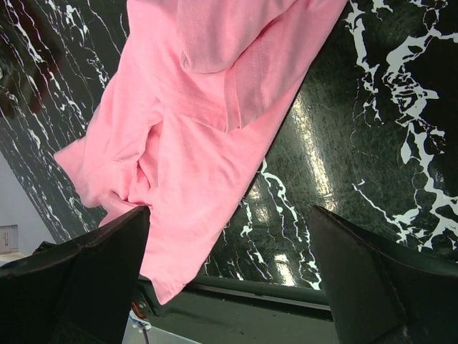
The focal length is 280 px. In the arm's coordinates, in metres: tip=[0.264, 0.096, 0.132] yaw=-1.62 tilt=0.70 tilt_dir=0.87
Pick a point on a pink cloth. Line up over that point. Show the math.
Pink cloth: at (197, 97)
Going straight down, the gripper lands at: (308, 144)
Error right in the image ~ -0.104 m
Error up in the image ~ 0.032 m
Image right, in the arm's axes = (cos(yaw), sin(yaw)) = (cos(-1.62), sin(-1.62)) = (-0.049, -0.999)
Image up, in the arm's axes = (-sin(yaw), cos(yaw)) = (0.999, -0.049)
Move = error right * image right + error up * image up = -0.104 * (-0.049, -0.999) + 0.032 * (0.999, -0.049) = (0.037, 0.102) m
Goal = tip + move = (0.264, 0.096) + (0.037, 0.102) = (0.301, 0.198) m
Distance to move = sqrt(0.037**2 + 0.102**2) = 0.109 m
Lined up before the move (within 0.02 m)? 0.109 >= 0.02, so no
